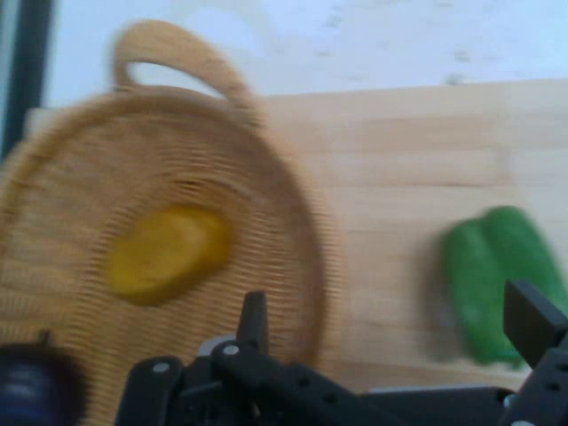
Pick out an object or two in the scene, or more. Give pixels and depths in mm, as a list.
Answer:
- basket [80,177]: 406 mm
- yellow-orange vegetable [168,252]: 348 mm
- green pepper [497,285]: 286 mm

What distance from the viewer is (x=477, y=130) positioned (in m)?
0.358

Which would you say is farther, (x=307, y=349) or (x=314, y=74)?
(x=314, y=74)

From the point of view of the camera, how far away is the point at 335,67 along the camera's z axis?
40.1cm

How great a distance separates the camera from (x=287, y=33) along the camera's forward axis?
0.421 metres

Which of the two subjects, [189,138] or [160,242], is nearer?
[160,242]

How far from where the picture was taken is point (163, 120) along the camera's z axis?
0.379 m

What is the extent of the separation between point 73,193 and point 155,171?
6.3cm

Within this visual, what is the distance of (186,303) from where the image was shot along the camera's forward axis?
39.5 centimetres

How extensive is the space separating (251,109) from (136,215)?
0.156m

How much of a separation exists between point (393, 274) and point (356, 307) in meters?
0.034

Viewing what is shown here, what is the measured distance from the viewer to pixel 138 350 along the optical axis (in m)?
0.402

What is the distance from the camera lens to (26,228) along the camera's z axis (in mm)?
400

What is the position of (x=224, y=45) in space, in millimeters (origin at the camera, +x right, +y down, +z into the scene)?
(-49, -135, 436)

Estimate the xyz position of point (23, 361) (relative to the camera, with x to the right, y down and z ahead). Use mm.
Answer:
(-174, 100, 362)

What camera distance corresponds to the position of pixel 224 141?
0.383 m

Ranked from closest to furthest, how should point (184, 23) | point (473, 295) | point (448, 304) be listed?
point (473, 295) < point (448, 304) < point (184, 23)

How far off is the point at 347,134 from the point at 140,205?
0.551 feet
